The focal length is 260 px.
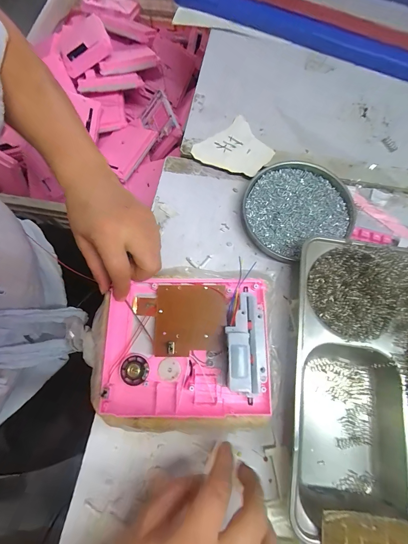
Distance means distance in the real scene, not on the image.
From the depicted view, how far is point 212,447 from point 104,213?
0.260 metres

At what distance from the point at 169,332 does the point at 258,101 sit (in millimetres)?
530

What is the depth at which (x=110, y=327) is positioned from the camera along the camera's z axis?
0.920 feet

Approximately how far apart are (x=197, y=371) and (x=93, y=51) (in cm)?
84.2

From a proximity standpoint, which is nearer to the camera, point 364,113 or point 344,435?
point 344,435

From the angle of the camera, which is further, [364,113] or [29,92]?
[364,113]

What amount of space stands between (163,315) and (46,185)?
1.963ft

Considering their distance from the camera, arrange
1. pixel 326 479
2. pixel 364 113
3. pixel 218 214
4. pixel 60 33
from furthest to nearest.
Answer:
pixel 60 33, pixel 364 113, pixel 218 214, pixel 326 479

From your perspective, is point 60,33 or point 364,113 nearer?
point 364,113

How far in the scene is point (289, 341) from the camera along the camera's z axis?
12.14 inches

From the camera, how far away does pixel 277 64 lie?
0.474m

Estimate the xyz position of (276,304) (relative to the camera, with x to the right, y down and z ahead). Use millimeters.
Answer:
(88, 39, 318)

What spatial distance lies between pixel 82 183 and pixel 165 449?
0.286 metres

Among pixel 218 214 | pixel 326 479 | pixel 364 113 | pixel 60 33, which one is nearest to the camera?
pixel 326 479

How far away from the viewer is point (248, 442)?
277mm

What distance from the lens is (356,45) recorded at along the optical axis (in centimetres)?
40.5

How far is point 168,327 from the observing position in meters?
0.272

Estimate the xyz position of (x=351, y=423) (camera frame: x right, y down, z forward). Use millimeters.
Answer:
(156, 160, 278)

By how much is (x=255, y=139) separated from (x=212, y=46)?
27.6 centimetres

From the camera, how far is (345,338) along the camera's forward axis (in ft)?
0.891

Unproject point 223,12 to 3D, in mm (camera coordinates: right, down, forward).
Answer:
(33, -442, 449)

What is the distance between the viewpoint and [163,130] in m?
0.726

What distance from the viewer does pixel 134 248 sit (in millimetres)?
251
